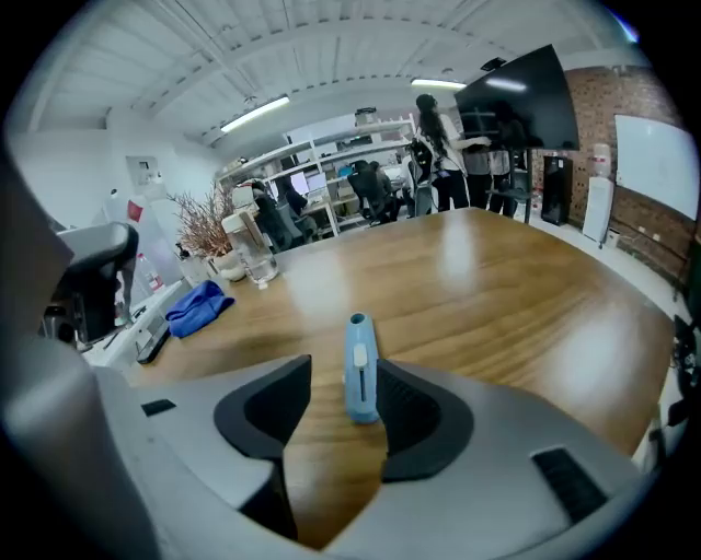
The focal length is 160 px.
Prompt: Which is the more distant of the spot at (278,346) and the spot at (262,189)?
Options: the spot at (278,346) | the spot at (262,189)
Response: the spot at (262,189)

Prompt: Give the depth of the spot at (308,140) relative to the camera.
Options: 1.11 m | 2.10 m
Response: 2.10 m

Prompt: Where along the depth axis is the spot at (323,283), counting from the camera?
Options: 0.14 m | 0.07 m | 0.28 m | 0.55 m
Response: 0.28 m

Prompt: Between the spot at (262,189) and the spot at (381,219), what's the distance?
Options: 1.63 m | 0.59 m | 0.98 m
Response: 1.63 m

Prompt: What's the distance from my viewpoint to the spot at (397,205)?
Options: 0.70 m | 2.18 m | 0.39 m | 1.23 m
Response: 2.18 m

